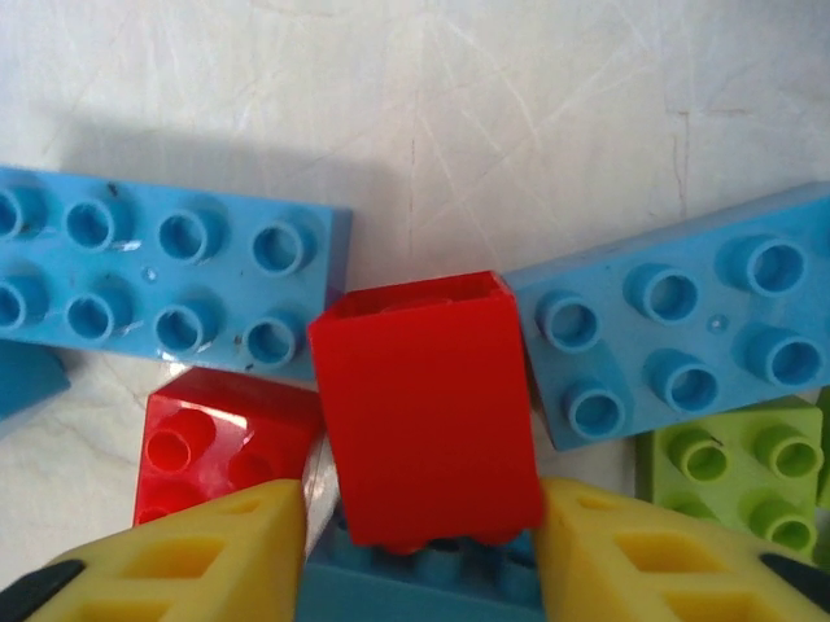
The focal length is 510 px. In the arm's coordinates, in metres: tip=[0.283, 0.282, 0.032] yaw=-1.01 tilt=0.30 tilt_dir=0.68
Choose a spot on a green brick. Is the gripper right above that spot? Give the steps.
Green brick: pixel (739, 474)
Going straight down, the gripper lands at: (417, 504)
Error right in the image ≈ 0.064 m
Error up in the image ≈ 0.001 m
Image right, in the arm's axes = (cos(yaw), sin(yaw)) = (cos(-1.01), sin(-1.01)) = (0.532, -0.847)
Image up, in the arm's axes = (-sin(yaw), cos(yaw)) = (0.847, 0.532)
Move = error right × image right + error up × image up = 0.064 × (0.532, -0.847) + 0.001 × (0.847, 0.532) = (0.035, -0.054) m
New position = tip + move = (0.283, 0.282) + (0.035, -0.054) = (0.318, 0.228) m
Distance to move = √(0.035² + (-0.054)²) = 0.064 m
Lined up (within 0.02 m)? 0.064 ≥ 0.02, so no
